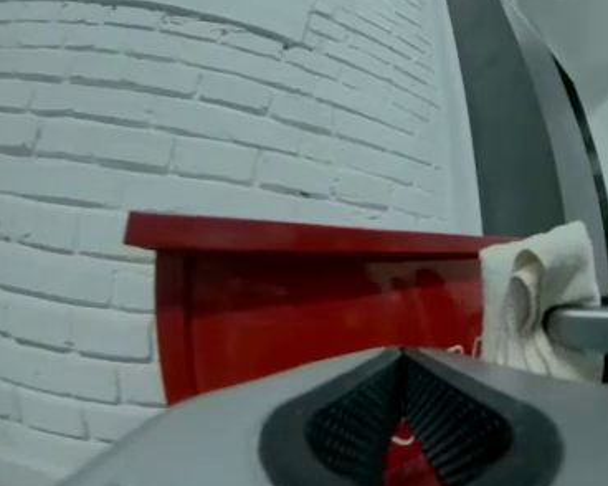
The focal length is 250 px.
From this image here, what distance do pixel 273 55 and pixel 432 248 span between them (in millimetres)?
464

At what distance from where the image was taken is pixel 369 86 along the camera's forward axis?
0.468 metres

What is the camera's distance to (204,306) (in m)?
0.147

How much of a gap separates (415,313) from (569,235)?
0.437ft

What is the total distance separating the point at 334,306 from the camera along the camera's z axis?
166 mm

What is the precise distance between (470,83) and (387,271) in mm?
679

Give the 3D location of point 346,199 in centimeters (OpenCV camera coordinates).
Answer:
(7.1, -7.6, 42.4)

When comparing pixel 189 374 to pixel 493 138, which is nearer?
pixel 189 374

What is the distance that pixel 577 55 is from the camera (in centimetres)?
104.7

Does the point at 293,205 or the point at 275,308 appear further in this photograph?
the point at 293,205

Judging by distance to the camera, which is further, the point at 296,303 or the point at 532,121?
the point at 532,121

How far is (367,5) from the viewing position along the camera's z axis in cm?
49.8

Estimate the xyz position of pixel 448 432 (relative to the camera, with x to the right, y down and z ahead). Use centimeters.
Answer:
(4.3, 6.6, 6.3)

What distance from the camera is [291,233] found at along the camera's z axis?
14.3 cm

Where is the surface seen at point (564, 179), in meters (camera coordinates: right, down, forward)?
(0.495, -0.124, 0.298)

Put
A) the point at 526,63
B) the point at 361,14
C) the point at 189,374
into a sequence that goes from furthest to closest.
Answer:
the point at 361,14, the point at 526,63, the point at 189,374

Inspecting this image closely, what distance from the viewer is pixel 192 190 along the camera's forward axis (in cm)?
36.3

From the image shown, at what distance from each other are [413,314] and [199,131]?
0.387m

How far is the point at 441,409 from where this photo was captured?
0.068 m

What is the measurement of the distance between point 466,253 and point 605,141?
316.3 centimetres

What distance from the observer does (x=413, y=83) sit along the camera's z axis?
509 millimetres

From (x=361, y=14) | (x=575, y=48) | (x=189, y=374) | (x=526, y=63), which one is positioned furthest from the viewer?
(x=575, y=48)

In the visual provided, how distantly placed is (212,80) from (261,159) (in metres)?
0.166
